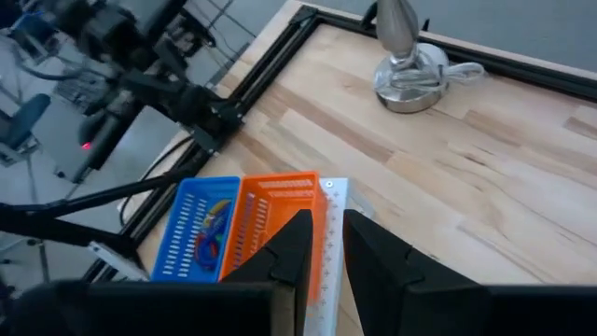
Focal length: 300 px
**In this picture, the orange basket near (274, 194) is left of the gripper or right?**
left

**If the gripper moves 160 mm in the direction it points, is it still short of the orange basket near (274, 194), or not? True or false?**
true

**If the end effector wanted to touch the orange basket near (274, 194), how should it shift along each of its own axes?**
44 mm left, 121 mm down and 278 mm forward

